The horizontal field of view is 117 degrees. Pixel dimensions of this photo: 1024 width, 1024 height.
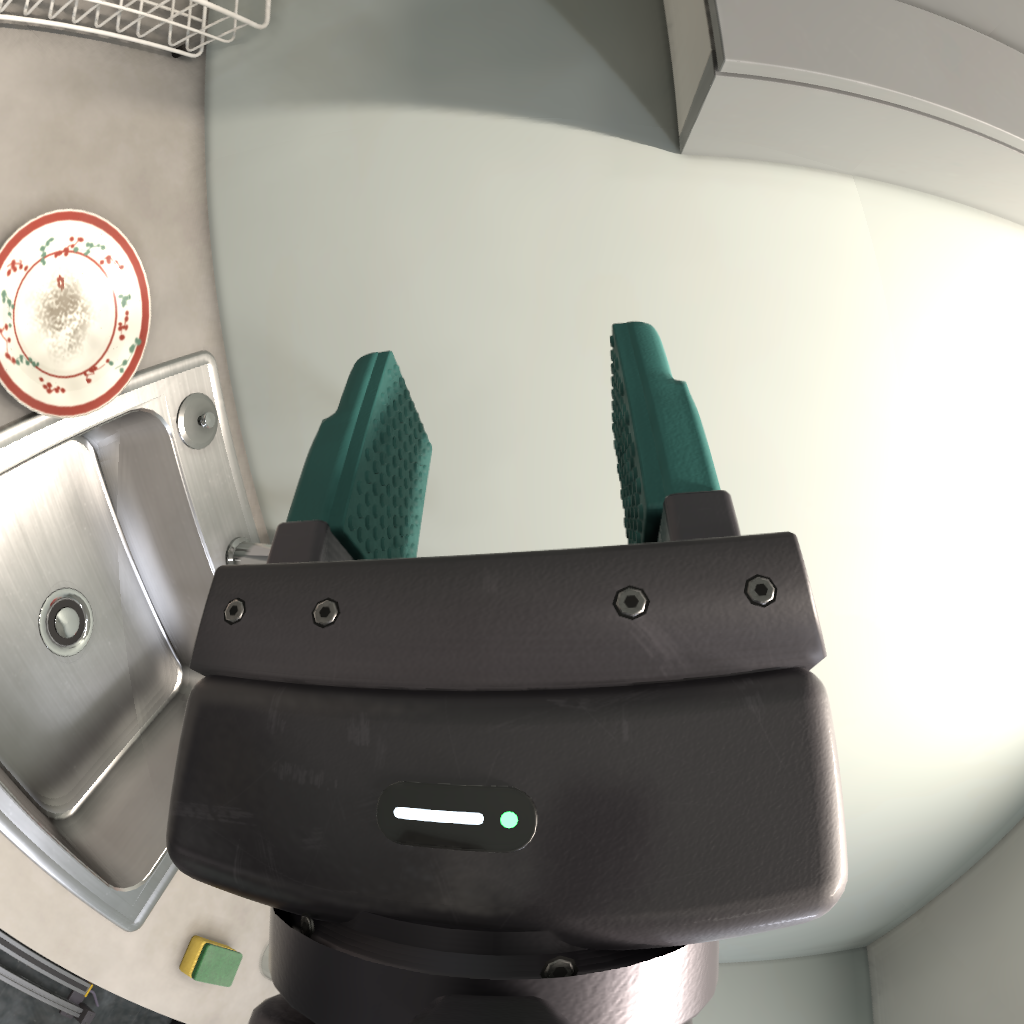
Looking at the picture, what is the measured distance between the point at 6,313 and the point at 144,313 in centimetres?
16.2

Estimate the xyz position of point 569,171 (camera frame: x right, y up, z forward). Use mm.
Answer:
(53, 314, 389)

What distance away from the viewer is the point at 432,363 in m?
0.503

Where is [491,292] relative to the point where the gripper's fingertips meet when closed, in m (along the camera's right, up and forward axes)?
(-0.020, 0.183, 0.330)

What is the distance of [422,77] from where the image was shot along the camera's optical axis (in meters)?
0.364

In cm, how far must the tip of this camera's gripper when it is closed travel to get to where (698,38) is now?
29.2

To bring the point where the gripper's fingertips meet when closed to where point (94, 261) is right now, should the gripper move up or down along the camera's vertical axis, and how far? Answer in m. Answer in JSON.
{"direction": "up", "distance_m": 0.210}

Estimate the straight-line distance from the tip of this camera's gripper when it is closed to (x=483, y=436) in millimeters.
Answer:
404

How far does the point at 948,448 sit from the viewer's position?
40.6 cm

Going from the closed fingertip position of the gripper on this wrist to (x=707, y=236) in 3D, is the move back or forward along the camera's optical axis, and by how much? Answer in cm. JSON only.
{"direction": "forward", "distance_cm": 26.1}

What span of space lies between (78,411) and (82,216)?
0.188 meters

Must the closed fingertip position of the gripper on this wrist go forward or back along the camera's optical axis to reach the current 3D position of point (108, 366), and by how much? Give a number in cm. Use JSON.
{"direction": "forward", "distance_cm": 23.7}

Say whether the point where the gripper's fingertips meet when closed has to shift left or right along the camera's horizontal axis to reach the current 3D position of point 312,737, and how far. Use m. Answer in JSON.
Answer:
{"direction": "left", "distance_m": 0.026}

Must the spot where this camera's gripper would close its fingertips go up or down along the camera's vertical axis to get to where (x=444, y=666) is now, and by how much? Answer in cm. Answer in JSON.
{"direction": "down", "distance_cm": 5.1}

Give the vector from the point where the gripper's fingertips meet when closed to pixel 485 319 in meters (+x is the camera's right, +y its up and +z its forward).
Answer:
(-0.026, 0.159, 0.344)

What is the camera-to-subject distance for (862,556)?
0.486 m

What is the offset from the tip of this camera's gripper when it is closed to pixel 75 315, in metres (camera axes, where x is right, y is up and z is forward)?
(-0.410, 0.153, 0.192)

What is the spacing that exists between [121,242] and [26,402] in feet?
0.617

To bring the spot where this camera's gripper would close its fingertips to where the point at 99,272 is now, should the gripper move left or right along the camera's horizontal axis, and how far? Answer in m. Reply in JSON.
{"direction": "left", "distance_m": 0.402}

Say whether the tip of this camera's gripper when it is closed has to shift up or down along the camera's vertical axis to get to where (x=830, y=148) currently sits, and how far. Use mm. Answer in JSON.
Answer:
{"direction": "up", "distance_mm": 252}
